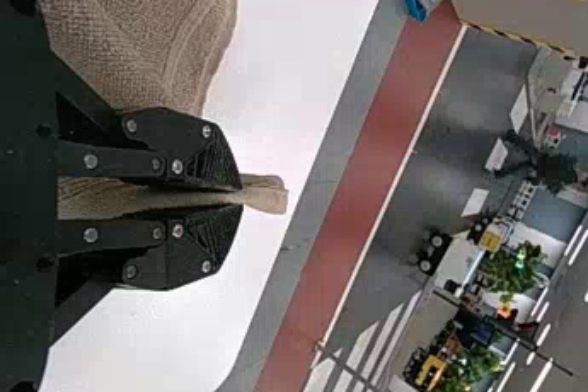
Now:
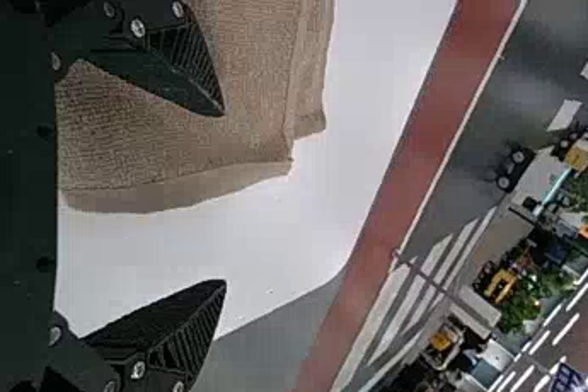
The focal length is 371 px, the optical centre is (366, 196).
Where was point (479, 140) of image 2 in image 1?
[399, 226]
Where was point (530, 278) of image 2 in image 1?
[460, 362]
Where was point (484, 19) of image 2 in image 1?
[396, 119]
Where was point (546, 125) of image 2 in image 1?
[460, 210]
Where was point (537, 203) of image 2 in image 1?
[458, 285]
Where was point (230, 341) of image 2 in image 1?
out of view
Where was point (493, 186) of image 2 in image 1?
[416, 270]
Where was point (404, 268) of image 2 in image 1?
[329, 362]
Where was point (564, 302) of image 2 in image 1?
[494, 385]
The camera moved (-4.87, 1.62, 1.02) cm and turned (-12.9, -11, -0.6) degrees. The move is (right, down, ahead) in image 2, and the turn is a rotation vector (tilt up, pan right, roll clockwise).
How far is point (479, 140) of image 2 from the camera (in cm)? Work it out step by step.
Match in image 1: (399, 226)
Lens distortion: small
Without the rotation = (399, 226) rotated by (12.9, 11, 0.6) degrees = (474, 142)
Parallax in x = 474 − 479 = -5 px, too small to triangulate
Estimated depth ≈ 351.0 cm
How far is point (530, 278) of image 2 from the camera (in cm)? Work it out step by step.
Match in image 1: (460, 362)
Lens distortion: small
Without the rotation = (460, 362) rotated by (12.9, 11, 0.6) degrees = (529, 278)
Parallax in x = 529 − 530 = -1 px, too small to triangulate
Estimated depth ≈ 1249.8 cm
